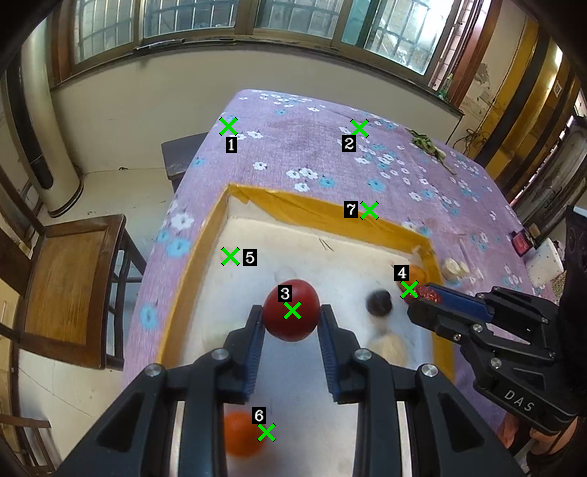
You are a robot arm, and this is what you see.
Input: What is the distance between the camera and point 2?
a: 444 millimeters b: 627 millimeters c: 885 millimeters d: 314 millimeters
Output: a
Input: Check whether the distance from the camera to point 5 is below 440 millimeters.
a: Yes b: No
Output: a
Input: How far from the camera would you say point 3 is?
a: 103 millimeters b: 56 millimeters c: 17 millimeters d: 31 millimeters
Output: a
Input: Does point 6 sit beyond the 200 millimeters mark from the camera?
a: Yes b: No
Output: b
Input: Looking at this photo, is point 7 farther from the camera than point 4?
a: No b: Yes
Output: b
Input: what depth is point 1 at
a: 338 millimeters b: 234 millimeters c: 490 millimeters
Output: a
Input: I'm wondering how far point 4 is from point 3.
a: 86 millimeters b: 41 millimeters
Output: a
